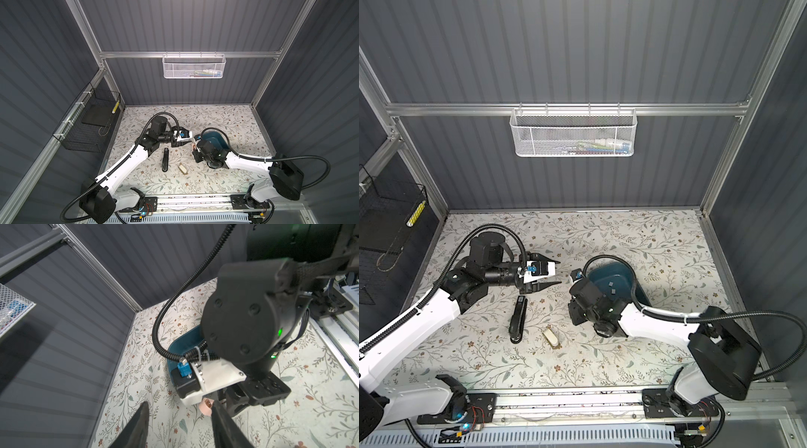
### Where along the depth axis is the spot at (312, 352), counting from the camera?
roughly 28.4 cm

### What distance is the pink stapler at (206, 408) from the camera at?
roughly 21.0 cm

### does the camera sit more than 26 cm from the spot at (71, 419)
yes

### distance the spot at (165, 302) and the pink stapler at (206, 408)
roughly 59.4 cm

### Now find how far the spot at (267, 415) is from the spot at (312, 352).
roughly 16.8 cm

